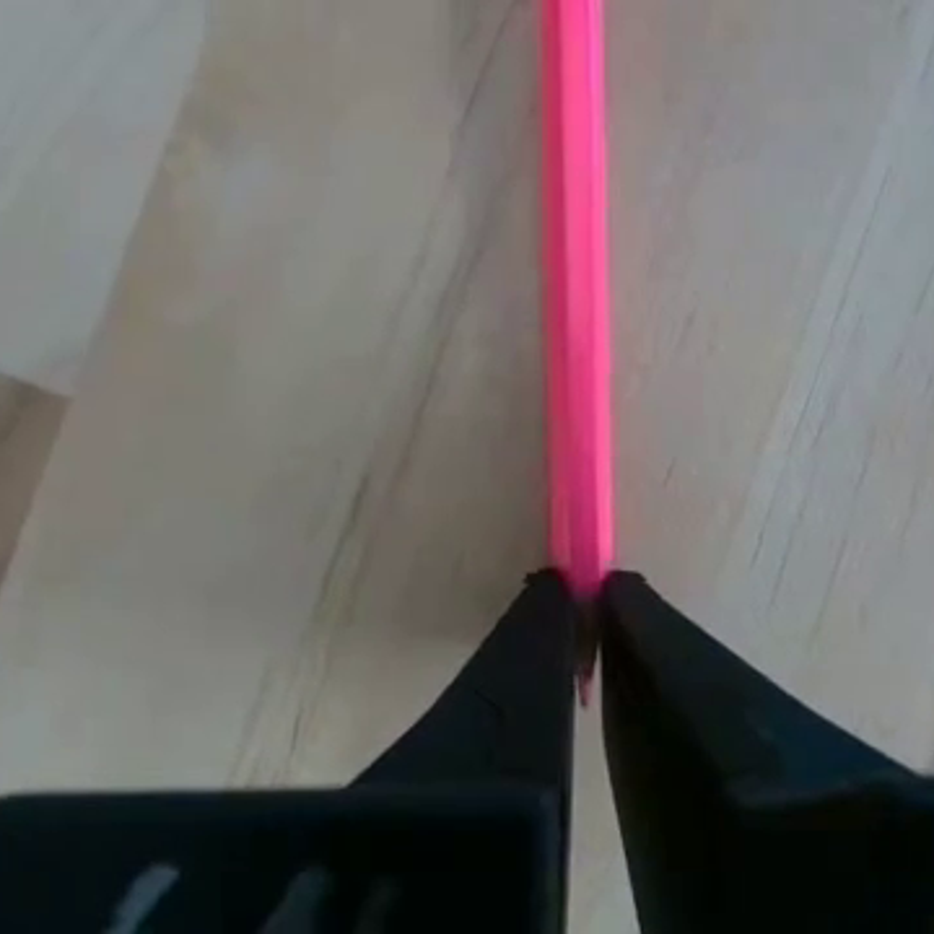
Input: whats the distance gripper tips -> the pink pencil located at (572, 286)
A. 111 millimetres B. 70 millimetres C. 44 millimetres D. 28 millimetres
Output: C.
